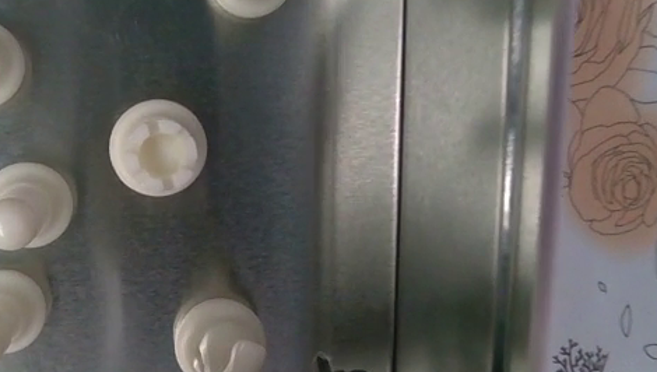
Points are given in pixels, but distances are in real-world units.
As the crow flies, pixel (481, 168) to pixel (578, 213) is 6.0 cm.
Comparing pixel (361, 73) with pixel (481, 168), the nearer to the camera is pixel (481, 168).
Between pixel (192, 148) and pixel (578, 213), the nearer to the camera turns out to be pixel (192, 148).
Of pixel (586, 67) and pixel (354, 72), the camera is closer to pixel (354, 72).
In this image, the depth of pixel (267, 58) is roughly 11.8 cm.
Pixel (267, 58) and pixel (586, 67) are 7.3 cm apart.
